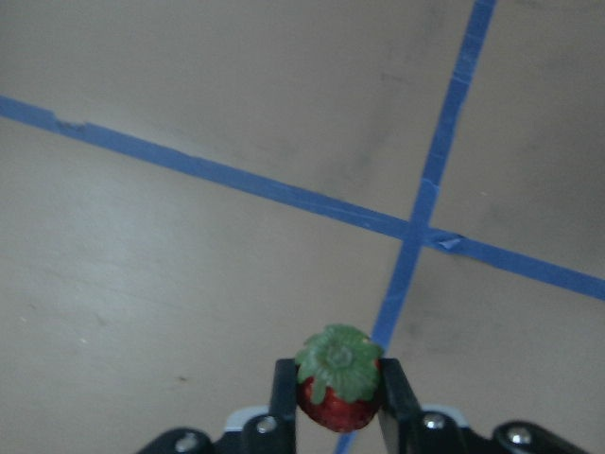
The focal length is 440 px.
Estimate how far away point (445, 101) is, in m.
0.216
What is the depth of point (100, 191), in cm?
22.9
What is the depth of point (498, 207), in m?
0.220
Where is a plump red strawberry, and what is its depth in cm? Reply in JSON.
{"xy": [338, 373], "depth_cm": 14.1}
